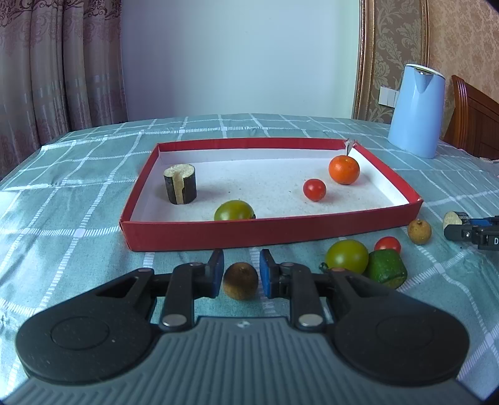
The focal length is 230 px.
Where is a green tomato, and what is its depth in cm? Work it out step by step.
Position in the image: (234, 211)
Opposite edges: (216, 210), (252, 209)
Apparent span = sqrt((252 - 216)**2 + (210 - 209)**2) = 36 px
Real span ~ 3.1 cm
Depth = focal length * real span / apparent span = 230 * 3.1 / 36 = 19.8 cm
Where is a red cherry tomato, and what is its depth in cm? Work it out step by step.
Position in the image: (314, 189)
Opposite edges: (302, 190), (326, 190)
Apparent span = 326 - 302 = 24 px
Real span ~ 2.7 cm
Depth = focal length * real span / apparent span = 230 * 2.7 / 24 = 25.9 cm
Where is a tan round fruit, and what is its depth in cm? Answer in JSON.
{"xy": [419, 231], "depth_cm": 19.1}
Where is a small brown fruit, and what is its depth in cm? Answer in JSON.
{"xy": [240, 281], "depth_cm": 13.6}
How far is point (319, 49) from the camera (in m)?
0.91
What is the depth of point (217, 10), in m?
0.85
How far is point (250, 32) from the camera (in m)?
0.91
